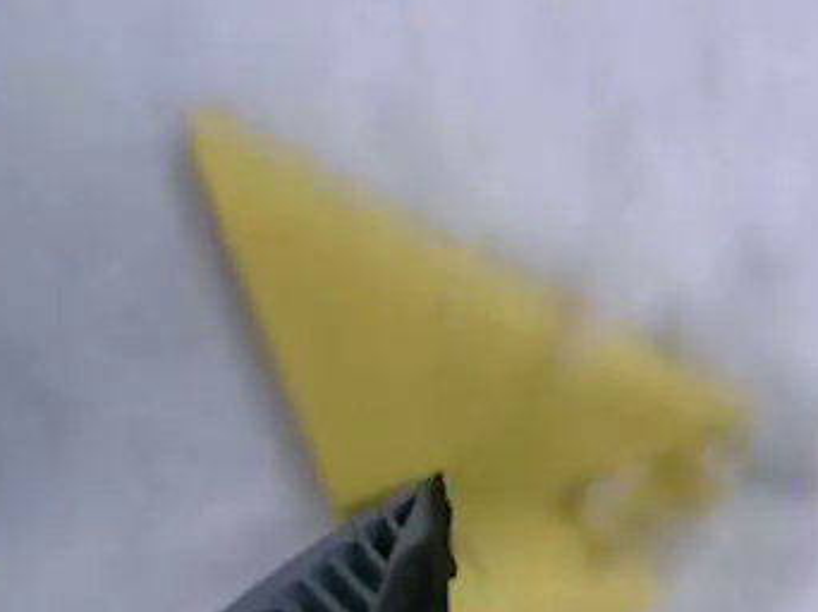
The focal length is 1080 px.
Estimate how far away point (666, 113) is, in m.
0.113
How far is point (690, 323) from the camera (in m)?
0.120
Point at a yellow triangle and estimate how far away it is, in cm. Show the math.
Pixel: (422, 362)
Edge pixels: (325, 487), (652, 351)
Size in the image = sqrt((652 - 325)^2 + (487 - 351)^2) = 354 px
Real size ≈ 4.1 cm
Depth = focal length * real size / size in the image = 1080 * 4.1 / 354 = 12.5 cm
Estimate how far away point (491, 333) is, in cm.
12.0
